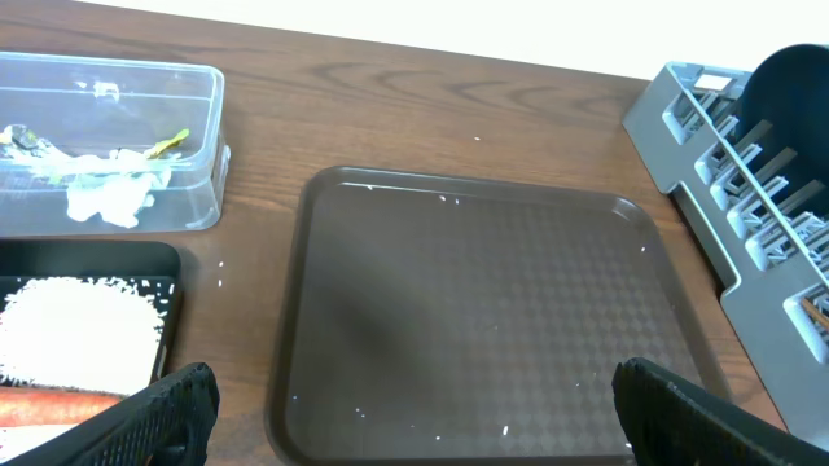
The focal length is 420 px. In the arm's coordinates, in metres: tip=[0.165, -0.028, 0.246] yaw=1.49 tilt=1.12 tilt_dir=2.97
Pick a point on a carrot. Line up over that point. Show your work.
Carrot: pixel (33, 407)
Going straight down, the gripper lands: below the picture
Offset right in the picture: about -0.215 m
Offset up in the picture: about 0.047 m
Picture right, in the arm's axes = (cos(yaw), sin(yaw)) = (cos(1.49), sin(1.49)) = (0.081, 0.997)
Picture up, in the arm's axes = (-sin(yaw), cos(yaw)) = (-0.997, 0.081)
Move = offset right * picture right + offset up * picture up = -0.215 * (0.081, 0.997) + 0.047 * (-0.997, 0.081) = (-0.064, -0.211) m
Target = tip + move = (0.165, -0.028) + (-0.064, -0.211) = (0.101, -0.239) m
Distance to move = sqrt((-0.064)^2 + (-0.211)^2) = 0.220 m
Lined up already (within 0.02 m)? 0.220 >= 0.02, so no
